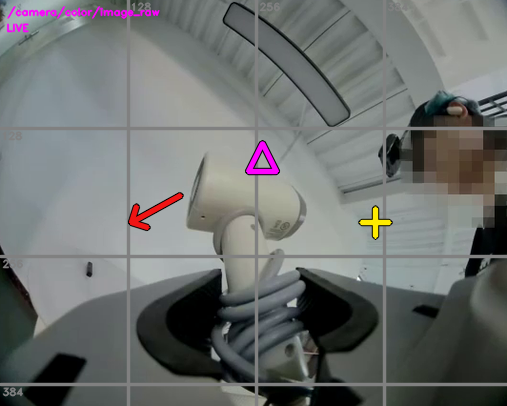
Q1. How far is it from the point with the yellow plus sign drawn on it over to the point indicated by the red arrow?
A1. 2.70 meters

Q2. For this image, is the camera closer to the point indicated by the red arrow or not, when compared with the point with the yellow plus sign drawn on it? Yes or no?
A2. Yes

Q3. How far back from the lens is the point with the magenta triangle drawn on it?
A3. 1.27 meters

